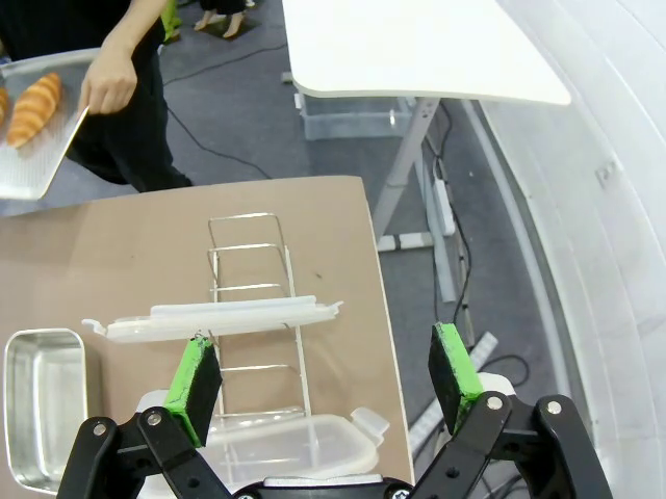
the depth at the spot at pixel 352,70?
2.0 feet

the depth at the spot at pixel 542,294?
4.6 feet

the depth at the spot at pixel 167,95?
5.6 feet

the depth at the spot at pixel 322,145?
5.4 feet

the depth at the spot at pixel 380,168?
5.3 feet

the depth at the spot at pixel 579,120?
3.7 feet

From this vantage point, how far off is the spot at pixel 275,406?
1.2 feet

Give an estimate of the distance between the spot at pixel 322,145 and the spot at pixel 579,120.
3.6 feet

